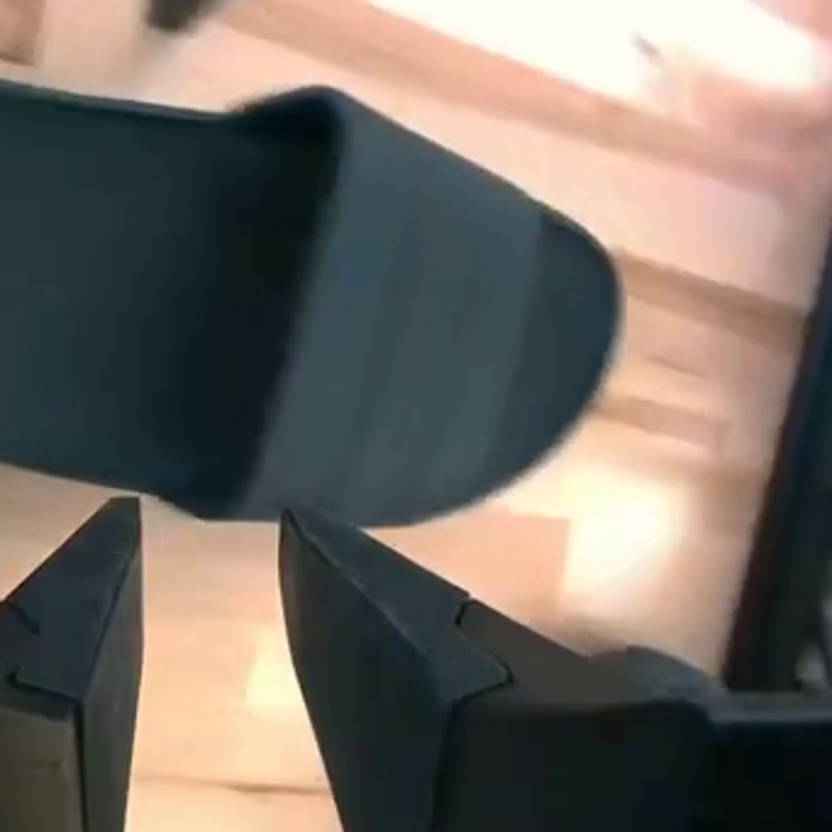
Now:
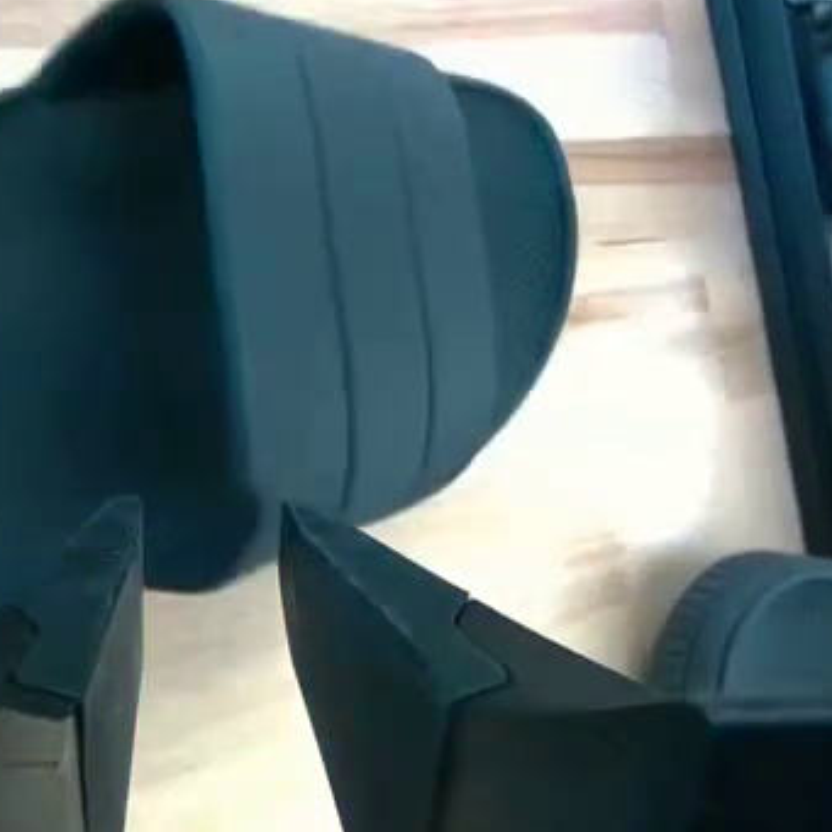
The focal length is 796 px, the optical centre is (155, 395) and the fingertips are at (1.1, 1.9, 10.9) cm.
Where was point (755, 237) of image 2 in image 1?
[792, 406]
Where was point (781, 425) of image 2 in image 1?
[742, 570]
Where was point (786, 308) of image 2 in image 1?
[793, 475]
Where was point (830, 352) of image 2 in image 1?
[809, 525]
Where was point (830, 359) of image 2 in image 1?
[807, 531]
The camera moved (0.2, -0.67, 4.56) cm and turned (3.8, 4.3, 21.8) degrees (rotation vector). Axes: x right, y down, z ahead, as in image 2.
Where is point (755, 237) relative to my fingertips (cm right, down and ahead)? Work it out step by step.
Match in image 1: (792, 406)
Lens distortion: small
Corrected for the turn = (792, 406) rotated by (-3.8, -4.3, -21.8) degrees = (668, 243)
Disparity in x = 668 - 755 = -87 px
Pixels from centre = 668 - 155 = 513 px
Depth = (focal length · move right - pixels from centre · move ahead) / disparity = (796 · 0.2 - 513 · 4.56) / (-87) = (159.2 - 2339.28) / (-87) = -2180.08 / (-87) = 25.1 cm
Right of the camera ≈ 19.2 cm
Down from the camera ≈ -5.0 cm
From the fingertips = (right, down, depth) - fingertips = (19.2, -5.0, 25.1) - (1.1, 1.9, 10.9) = (18.1, -6.9, 14.2) cm
Between the fingers? no
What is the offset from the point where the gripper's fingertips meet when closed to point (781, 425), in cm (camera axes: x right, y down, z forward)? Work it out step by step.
Match in image 1: (742, 570)
Lens distortion: small
Corrected for the turn = (742, 570) rotated by (-3.8, -4.3, -21.8) degrees = (690, 403)
Disparity in x = 690 - 781 = -91 px
Pixels from centre = 690 - 155 = 535 px
Depth = (focal length · move right - pixels from centre · move ahead) / disparity = (796 · 0.2 - 535 · 4.56) / (-91) = (159.2 - 2439.6) / (-91) = -2280.4 / (-91) = 25.1 cm
Right of the camera ≈ 20.1 cm
Down from the camera ≈ 1.0 cm
From the fingertips = (right, down, depth) - fingertips = (20.1, 1.0, 25.1) - (1.1, 1.9, 10.9) = (19.0, -0.9, 14.2) cm
Between the fingers? no
